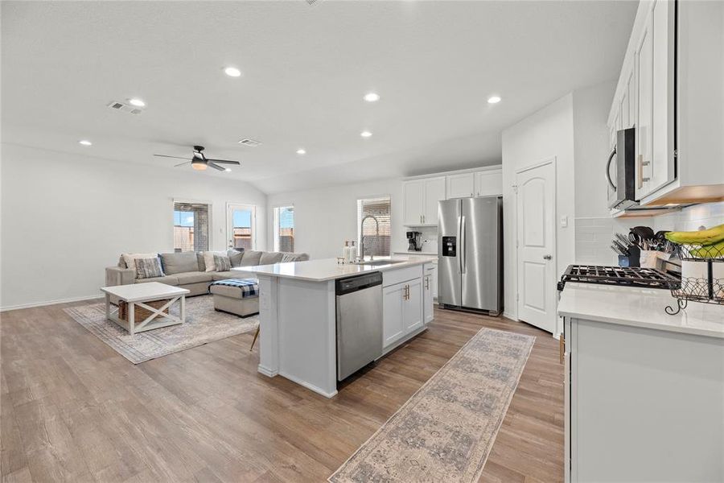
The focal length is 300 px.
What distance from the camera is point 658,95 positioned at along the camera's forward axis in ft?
3.97

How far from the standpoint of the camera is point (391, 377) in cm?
256

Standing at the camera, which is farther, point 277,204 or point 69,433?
point 277,204

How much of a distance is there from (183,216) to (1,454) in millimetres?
6085

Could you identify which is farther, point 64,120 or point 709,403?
point 64,120

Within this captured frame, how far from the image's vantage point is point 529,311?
3861 mm

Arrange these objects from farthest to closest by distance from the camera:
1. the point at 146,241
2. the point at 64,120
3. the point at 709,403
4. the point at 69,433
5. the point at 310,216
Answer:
the point at 310,216 → the point at 146,241 → the point at 64,120 → the point at 69,433 → the point at 709,403

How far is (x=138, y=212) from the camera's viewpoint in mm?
6273

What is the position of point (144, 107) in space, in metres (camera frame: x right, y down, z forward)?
(-2.55, -1.57, 3.47)

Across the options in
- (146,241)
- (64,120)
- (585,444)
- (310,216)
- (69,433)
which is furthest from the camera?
(310,216)

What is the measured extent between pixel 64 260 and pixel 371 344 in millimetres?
6111

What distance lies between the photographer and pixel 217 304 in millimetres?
4781

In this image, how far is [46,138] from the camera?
456cm

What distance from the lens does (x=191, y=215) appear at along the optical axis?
23.7ft

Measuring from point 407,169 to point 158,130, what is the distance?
4.18 metres

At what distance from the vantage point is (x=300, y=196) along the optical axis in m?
8.12

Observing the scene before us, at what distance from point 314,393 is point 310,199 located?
241 inches

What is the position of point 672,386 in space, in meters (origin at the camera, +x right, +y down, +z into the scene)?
(1.08, 0.50, 1.03)

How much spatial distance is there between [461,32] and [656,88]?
1437 millimetres

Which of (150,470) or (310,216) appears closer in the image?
(150,470)

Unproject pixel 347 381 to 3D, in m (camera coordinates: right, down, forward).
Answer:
(-0.12, 1.18, 2.51)

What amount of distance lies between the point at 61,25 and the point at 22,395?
2.77 meters

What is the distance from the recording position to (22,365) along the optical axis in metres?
2.82
